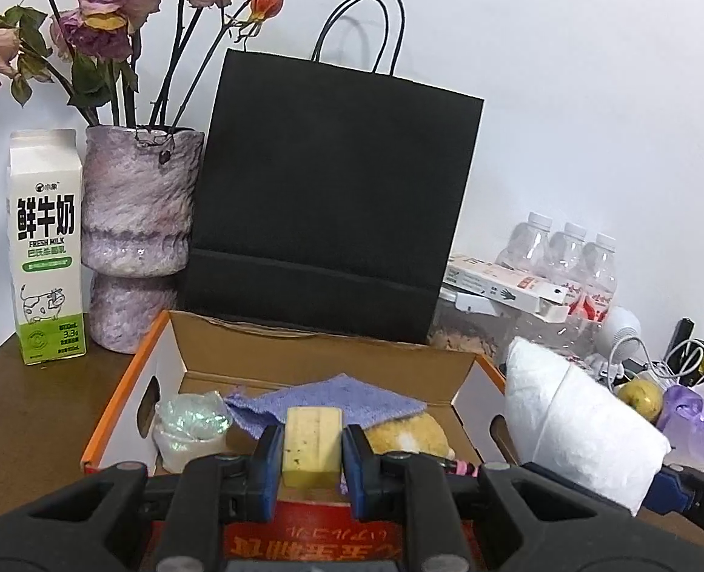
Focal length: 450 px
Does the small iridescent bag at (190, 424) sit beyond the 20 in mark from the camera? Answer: No.
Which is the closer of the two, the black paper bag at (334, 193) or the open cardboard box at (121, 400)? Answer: open cardboard box
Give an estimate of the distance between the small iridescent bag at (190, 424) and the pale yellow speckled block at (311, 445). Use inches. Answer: 7.3
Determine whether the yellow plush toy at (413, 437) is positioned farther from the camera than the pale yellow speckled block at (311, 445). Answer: Yes.
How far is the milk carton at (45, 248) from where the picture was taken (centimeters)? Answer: 35.0
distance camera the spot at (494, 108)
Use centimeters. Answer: 51.9
